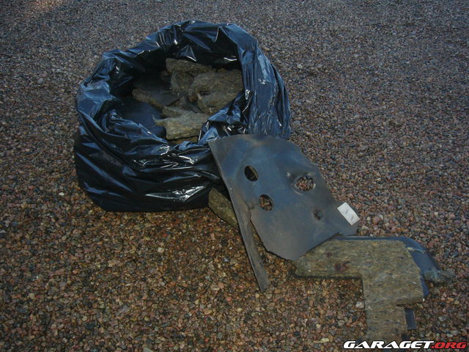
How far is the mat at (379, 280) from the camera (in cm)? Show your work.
Edges: (294, 271), (420, 272)
True span ≈ 32.2 cm
Span in pixels = √((420 − 294)² + (272 − 271)²) = 126 px
Focal length ≈ 470 px
Depth = focal length × true span ÷ span in pixels = 470 × 32.2 ÷ 126 = 120.1 cm
